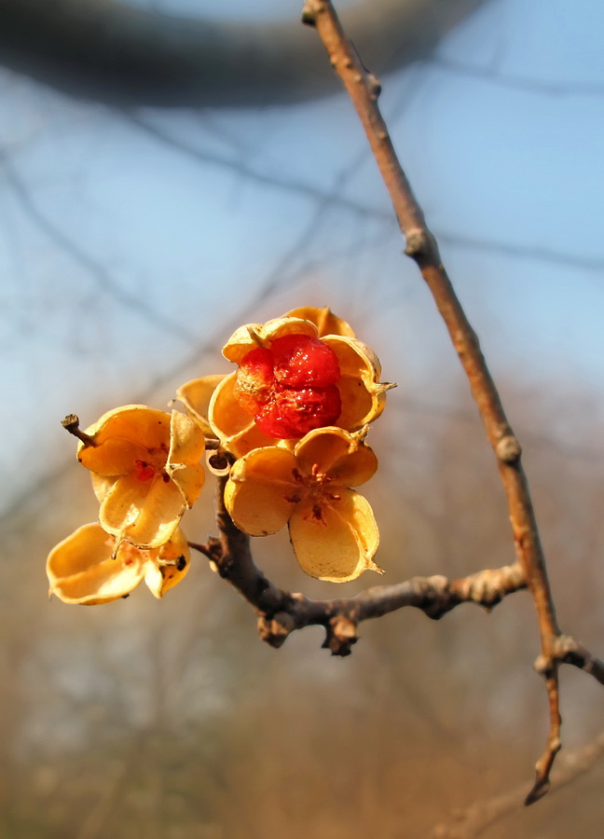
[request] What distance separates the curled petal-like husk at (112, 567) from the camera?
[reply] roughly 69 millimetres
[request] If I'm looking through this camera, how far away is the dried sepal at (310, 502)?
[reply] roughly 66 millimetres
[request] What's the minimum gripper opening that fits around the dried sepal at (310, 502)?
[reply] roughly 9 millimetres
